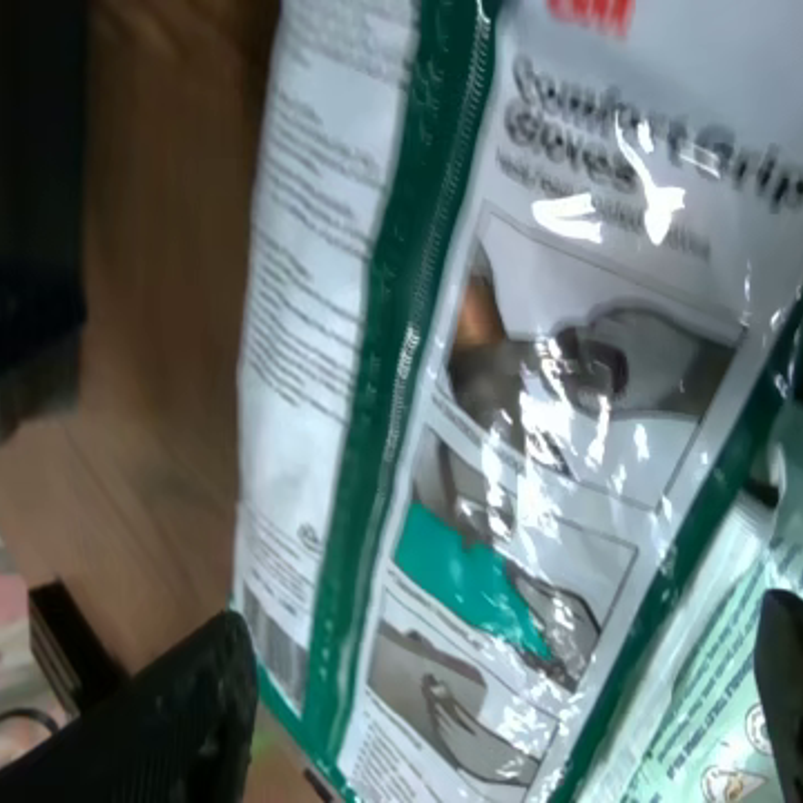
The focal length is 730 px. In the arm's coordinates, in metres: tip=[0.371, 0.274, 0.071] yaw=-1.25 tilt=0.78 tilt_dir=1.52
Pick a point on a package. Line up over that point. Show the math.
Package: at (578, 186)
Spot straight below the gripper: (667, 561)
Offset right in the picture: about -0.011 m
Offset up in the picture: about 0.064 m
Picture right, in the arm's axes = (cos(yaw), sin(yaw)) = (cos(-1.25), sin(-1.25)) = (0.315, -0.949)
Picture up, in the arm's axes = (-sin(yaw), cos(yaw)) = (0.949, 0.315)
Move = offset right * picture right + offset up * picture up = -0.011 * (0.315, -0.949) + 0.064 * (0.949, 0.315) = (0.057, 0.031) m
New position = tip + move = (0.371, 0.274) + (0.057, 0.031) = (0.428, 0.305) m
Distance to move = sqrt(0.057^2 + 0.031^2) = 0.065 m
Lined up before the move (within 0.02 m)? 0.065 >= 0.02, so no
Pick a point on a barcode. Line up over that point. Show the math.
Barcode: at (282, 654)
Spot straight below the gripper: (667, 561)
Offset right in the picture: about -0.131 m
Offset up in the picture: about -0.068 m
Picture right, in the arm's axes = (cos(yaw), sin(yaw)) = (cos(-1.25), sin(-1.25)) = (0.315, -0.949)
Picture up, in the arm's axes = (-sin(yaw), cos(yaw)) = (0.949, 0.315)
Move = offset right * picture right + offset up * picture up = -0.131 * (0.315, -0.949) + (-0.068) * (0.949, 0.315) = (-0.106, 0.103) m
New position = tip + move = (0.371, 0.274) + (-0.106, 0.103) = (0.265, 0.377) m
Distance to move = sqrt((-0.106)^2 + 0.103^2) = 0.148 m
Lined up before the move (within 0.02 m)? 0.148 >= 0.02, so no
